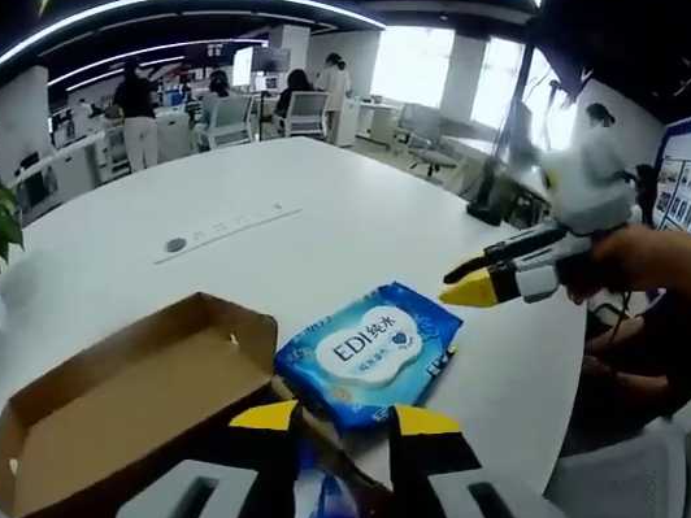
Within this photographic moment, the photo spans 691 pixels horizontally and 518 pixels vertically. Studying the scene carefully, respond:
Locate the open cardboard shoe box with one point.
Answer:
(113,408)

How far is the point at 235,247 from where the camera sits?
0.409m

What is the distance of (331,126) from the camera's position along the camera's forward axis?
3455 millimetres

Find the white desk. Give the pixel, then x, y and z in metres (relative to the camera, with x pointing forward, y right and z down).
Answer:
(308, 239), at (0.448, -0.061, -0.032)

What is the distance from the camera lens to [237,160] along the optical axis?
0.770 metres

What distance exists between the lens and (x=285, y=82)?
3016 mm

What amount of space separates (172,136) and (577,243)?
2.971m

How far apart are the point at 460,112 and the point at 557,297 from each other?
4194 millimetres

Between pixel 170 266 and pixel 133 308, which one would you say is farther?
pixel 170 266

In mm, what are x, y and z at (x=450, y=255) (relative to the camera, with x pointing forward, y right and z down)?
(466, 187, -9)

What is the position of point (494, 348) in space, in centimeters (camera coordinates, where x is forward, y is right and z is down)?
(30.4, 19.4, 11.3)

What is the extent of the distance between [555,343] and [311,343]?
0.368 meters

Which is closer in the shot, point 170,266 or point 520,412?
point 520,412

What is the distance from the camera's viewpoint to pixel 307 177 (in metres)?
0.684

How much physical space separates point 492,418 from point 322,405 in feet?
0.616

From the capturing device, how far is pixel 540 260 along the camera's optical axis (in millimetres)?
162

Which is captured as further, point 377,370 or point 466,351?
point 466,351

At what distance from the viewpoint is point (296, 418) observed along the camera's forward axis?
94 millimetres

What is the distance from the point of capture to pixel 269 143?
963 millimetres
